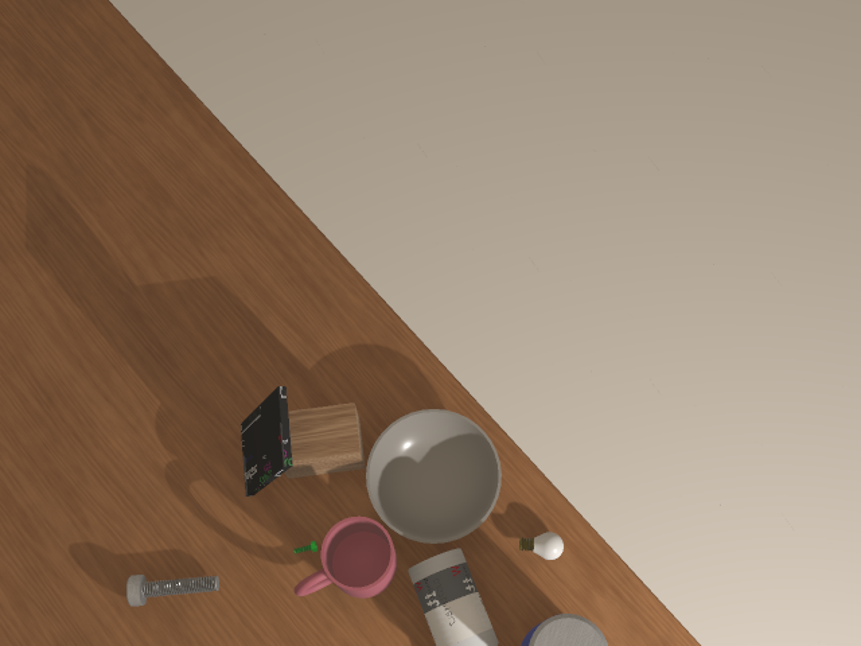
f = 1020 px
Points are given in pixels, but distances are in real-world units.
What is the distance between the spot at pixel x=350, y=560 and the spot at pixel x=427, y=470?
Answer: Approximately 4.8 in.
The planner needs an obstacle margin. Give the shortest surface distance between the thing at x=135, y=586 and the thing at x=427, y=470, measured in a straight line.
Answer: Approximately 6.8 in.
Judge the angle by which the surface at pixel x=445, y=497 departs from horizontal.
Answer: Approximately 0 deg.
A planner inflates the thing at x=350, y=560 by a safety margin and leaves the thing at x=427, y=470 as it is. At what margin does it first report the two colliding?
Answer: Approximately 0.3 in.
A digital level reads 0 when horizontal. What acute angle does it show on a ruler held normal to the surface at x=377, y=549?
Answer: Approximately 90 deg.
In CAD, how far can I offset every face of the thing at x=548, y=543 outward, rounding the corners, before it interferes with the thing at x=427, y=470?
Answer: Approximately 1.7 in.
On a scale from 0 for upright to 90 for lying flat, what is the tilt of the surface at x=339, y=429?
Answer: Approximately 90 deg.
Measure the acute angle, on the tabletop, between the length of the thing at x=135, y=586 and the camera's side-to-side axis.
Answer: Approximately 5 deg.
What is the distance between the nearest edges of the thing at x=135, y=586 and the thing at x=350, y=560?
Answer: Approximately 3.3 in.
